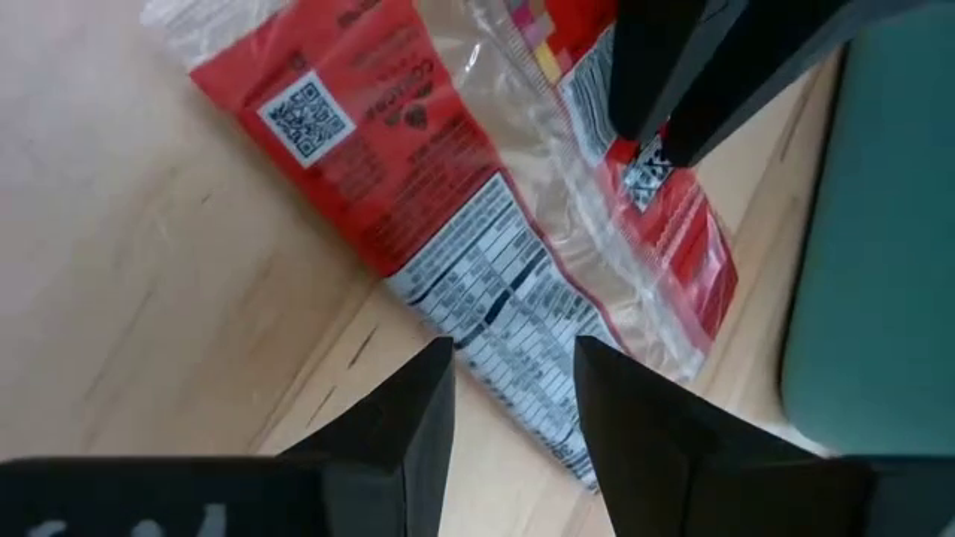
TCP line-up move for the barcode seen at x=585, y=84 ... right: 2.0 centimetres; up: 5.8 centimetres
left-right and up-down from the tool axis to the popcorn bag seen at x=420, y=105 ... left: 2.3 centimetres; up: 5.3 centimetres
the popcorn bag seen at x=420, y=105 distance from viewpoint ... 10.9 centimetres
